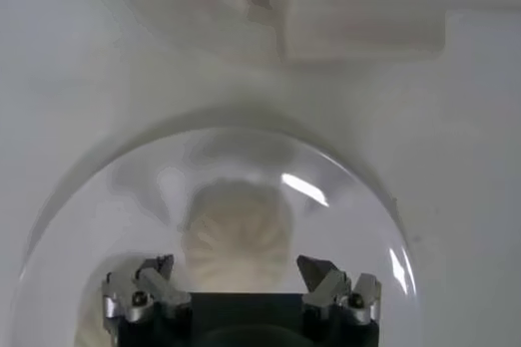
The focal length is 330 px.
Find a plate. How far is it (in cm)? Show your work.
Position in the image: (128, 218)
Opposite edges: (36, 247), (405, 247)
Size in pixels = 405 - 36 = 369 px
Physical size: about 29.0 cm
Depth = focal length * physical size / size in pixels = 330 * 29.0 / 369 = 25.9 cm
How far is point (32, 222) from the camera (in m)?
0.249
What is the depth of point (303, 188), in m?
0.271
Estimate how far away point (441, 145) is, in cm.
30.4
